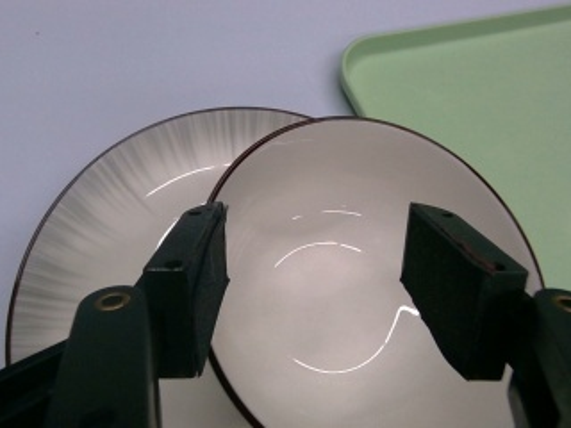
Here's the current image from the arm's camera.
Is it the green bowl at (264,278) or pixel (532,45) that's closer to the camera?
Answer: This image doesn't seem to have a green bowl in it.
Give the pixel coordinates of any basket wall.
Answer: I'd need a view that shows the basket wall, and this one doesn't.
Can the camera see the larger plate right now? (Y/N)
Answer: Y
